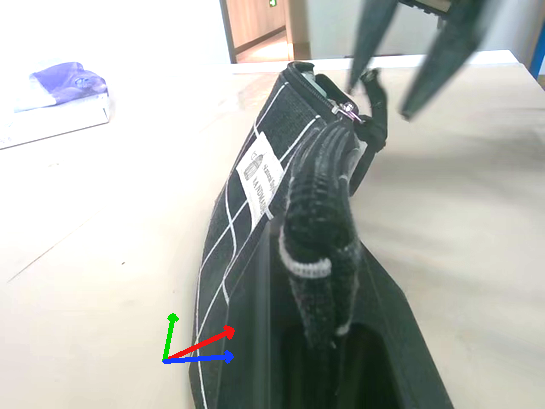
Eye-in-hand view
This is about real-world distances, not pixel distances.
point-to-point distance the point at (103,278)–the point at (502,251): 23.4 centimetres
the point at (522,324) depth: 14.3 centimetres
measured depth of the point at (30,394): 15.2 centimetres
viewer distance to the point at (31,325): 18.6 centimetres
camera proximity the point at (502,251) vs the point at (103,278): the point at (502,251)
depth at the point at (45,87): 54.4 centimetres
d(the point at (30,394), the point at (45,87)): 55.0 centimetres
